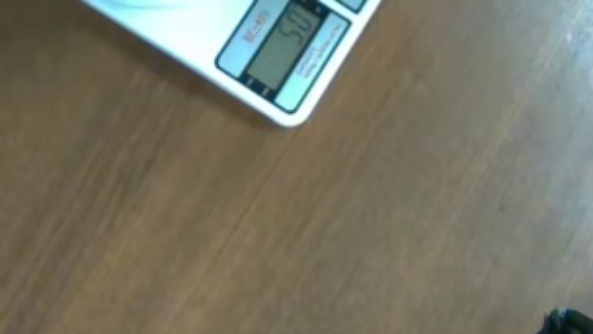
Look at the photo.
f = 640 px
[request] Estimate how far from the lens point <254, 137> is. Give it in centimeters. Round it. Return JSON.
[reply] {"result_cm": 38}
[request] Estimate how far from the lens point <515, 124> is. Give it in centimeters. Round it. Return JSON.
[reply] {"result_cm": 39}
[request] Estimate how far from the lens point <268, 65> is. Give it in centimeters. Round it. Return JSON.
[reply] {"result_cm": 37}
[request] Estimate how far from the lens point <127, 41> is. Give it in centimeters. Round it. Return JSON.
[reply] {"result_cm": 38}
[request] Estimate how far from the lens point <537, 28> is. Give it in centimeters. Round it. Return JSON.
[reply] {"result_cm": 40}
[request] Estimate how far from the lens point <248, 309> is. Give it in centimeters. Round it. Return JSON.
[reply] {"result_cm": 37}
